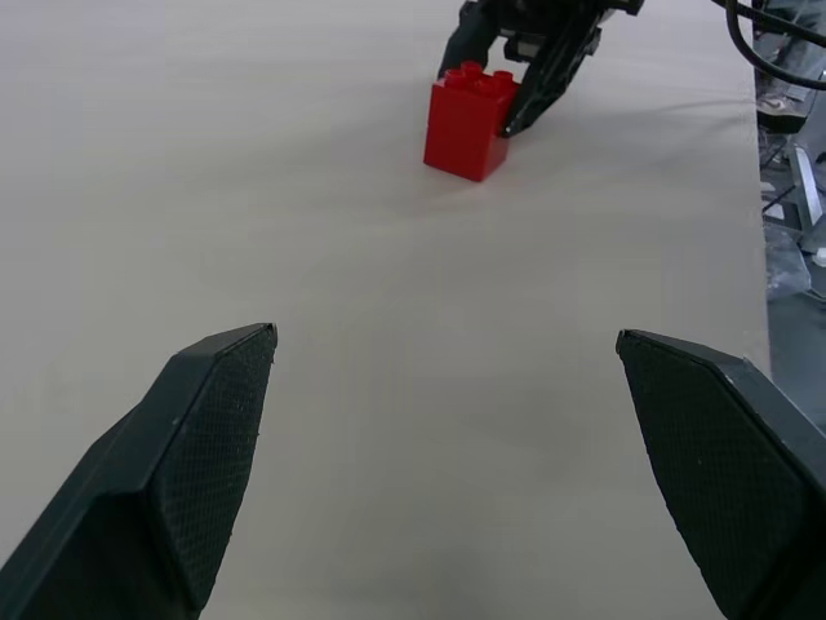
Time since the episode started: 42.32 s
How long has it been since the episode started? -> 42.32 seconds.
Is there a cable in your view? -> Yes, at the top right.
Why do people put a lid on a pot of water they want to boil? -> The lid keeps heat in, so the water boils sooner.
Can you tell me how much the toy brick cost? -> No, I can't tell its price from a photo.
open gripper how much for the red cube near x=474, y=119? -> 3.7 centimetres.
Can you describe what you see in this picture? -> My two dark gripper fingers are open over a pale tabletop, while another black gripper near the top holds a red toy brick, with a cable and some clutter off to the right.
